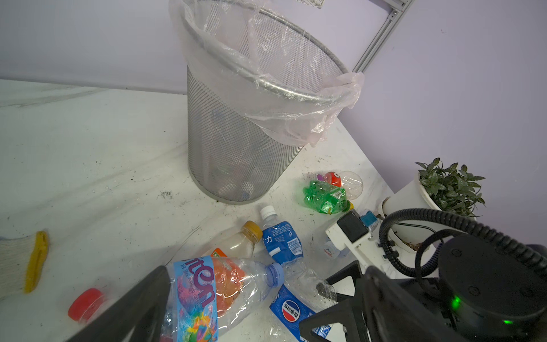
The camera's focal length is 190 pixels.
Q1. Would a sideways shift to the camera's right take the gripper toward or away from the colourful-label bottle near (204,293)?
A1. away from

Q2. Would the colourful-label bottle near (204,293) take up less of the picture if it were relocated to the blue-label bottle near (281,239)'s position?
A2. yes

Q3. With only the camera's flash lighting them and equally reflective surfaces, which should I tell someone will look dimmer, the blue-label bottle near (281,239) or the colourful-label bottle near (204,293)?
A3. the blue-label bottle

